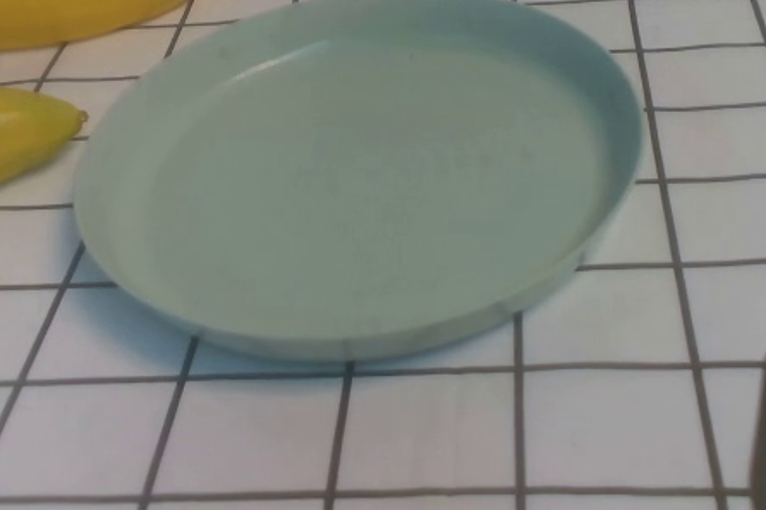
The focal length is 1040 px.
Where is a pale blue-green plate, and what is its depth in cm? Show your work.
Position in the image: (366, 174)
Opposite edges: (78, 176), (632, 176)
Span in pixels = 632 - 78 = 554 px
True span ≈ 18.6 cm
Depth = focal length * true span / span in pixels = 1040 * 18.6 / 554 = 34.9 cm
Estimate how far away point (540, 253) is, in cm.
32.9
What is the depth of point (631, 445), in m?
0.274
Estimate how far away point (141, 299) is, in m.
0.311
